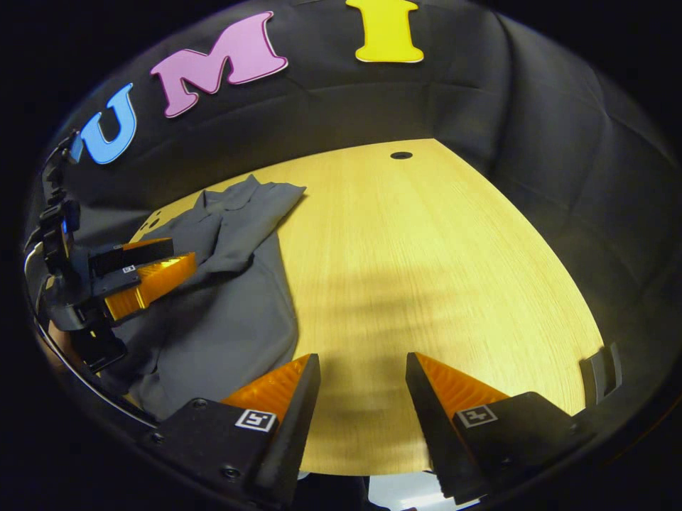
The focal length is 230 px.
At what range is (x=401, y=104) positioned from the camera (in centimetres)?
46.2

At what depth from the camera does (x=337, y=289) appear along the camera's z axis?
0.263m

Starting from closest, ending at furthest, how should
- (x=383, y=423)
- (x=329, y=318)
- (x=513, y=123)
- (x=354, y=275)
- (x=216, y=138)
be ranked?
(x=383, y=423)
(x=329, y=318)
(x=354, y=275)
(x=513, y=123)
(x=216, y=138)

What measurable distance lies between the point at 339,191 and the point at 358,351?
1.114ft

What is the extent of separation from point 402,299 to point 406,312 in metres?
0.018

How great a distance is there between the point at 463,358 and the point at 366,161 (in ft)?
1.677

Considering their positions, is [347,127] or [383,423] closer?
[383,423]

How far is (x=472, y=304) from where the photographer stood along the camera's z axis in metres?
0.205

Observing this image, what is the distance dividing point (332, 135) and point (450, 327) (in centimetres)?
60.6

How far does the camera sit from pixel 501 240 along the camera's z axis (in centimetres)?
25.2

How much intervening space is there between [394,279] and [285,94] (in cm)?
55.4

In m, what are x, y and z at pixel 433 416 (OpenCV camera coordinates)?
(0.038, 0.079, 0.068)

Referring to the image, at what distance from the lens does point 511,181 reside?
47.2cm

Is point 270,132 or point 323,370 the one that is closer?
point 323,370

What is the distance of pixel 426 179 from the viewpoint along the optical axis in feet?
1.320

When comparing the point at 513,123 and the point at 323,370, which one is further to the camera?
the point at 513,123

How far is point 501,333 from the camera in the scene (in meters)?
0.171

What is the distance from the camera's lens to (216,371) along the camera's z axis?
20.2cm

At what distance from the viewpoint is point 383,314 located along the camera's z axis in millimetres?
225

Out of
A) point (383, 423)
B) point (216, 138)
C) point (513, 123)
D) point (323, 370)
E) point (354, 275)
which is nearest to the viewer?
point (383, 423)

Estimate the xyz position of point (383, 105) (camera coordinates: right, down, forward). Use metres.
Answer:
(0.102, -0.447, 0.467)

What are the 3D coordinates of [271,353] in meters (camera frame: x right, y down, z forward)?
(-0.074, 0.116, 0.211)

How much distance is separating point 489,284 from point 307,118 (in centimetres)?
58.9
